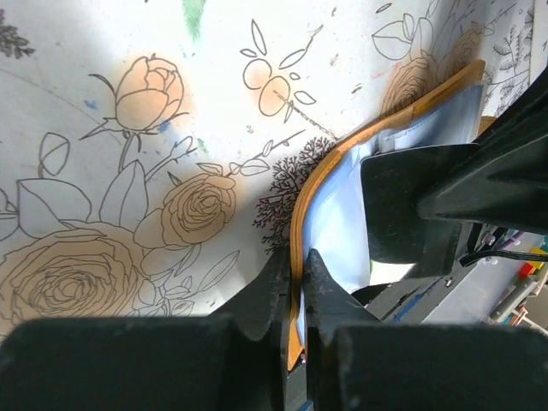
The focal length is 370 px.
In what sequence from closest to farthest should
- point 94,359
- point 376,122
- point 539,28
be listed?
point 94,359 < point 376,122 < point 539,28

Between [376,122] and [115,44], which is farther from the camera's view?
[376,122]

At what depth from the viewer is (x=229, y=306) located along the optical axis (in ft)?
0.284

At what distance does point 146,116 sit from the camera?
0.095 m

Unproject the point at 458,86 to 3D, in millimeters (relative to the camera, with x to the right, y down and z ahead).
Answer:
(90, -58, 173)

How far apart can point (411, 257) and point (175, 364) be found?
0.179 m

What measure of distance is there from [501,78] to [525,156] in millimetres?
95

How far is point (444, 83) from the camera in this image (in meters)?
0.169

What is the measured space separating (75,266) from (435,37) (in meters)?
0.159

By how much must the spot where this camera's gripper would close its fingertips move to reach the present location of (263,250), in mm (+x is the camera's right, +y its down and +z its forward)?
(-13, -2, 1)

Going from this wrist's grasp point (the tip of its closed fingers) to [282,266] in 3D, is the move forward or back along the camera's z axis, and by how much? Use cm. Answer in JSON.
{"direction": "back", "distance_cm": 3.0}

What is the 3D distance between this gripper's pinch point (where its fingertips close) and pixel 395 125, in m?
0.071

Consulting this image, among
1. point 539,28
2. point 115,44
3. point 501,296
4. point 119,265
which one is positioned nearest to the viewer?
point 115,44

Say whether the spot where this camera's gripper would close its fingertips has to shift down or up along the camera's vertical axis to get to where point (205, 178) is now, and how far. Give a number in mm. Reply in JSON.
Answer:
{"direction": "up", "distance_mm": 29}

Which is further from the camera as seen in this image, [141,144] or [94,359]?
[141,144]

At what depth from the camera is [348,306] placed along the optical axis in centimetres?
8.5

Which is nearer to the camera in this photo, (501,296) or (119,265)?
(119,265)

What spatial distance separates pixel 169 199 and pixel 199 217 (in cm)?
1.3

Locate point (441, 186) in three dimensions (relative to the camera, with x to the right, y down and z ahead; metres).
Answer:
(0.076, -0.009, 0.161)

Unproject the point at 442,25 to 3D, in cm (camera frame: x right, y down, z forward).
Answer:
(7.1, -7.6, 15.0)

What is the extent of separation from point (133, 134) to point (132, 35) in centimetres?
2.3

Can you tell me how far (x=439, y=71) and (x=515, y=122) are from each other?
0.041 metres

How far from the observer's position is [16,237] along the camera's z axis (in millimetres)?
90

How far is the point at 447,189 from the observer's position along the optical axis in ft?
0.524

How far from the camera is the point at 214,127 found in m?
0.108

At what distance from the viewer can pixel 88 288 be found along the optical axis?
10.9cm

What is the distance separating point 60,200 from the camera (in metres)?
0.092
